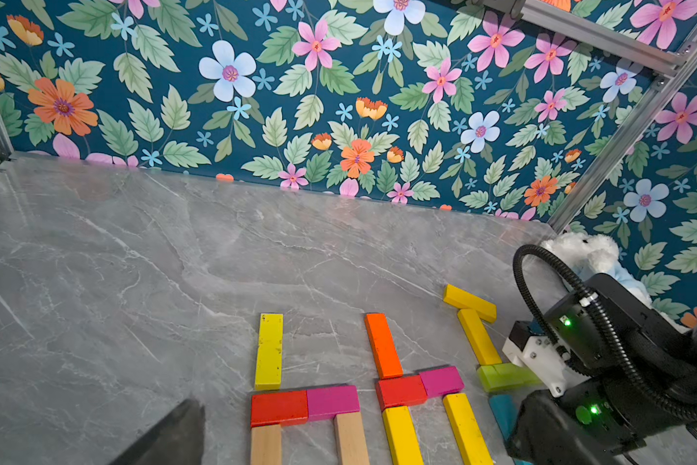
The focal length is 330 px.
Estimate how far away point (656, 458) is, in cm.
46.8
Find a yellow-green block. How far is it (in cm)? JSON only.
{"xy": [476, 457], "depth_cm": 38.3}
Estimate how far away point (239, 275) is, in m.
0.483
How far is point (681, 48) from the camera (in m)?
0.627
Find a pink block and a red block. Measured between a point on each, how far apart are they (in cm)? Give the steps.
Pink block: at (329, 400), depth ≈ 38.1 cm
Red block: at (277, 408), depth ≈ 35.7 cm
Offset in the image plane ≈ 5.4 cm
Depth offset = 38.1 − 35.7 = 2.4 cm
Distance = √(offset in the image plane² + depth offset²) = √(5.4² + 2.4²) = 5.9 cm
